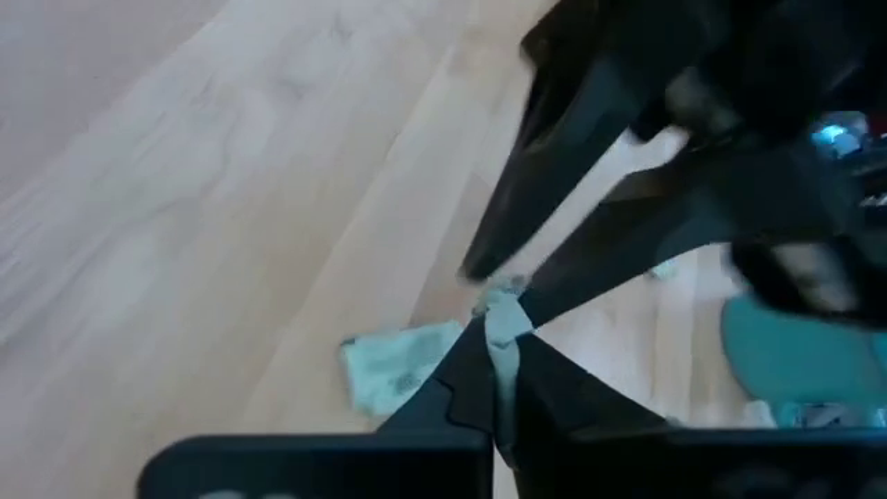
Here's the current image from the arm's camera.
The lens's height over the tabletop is 173 mm.
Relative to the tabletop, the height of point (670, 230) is 125 mm.
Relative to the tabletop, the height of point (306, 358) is 0 mm.
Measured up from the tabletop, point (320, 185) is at 0 mm.
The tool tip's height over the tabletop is 90 mm.
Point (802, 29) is 157 mm above the tabletop.
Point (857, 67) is 162 mm above the tabletop.
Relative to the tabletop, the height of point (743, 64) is 145 mm.
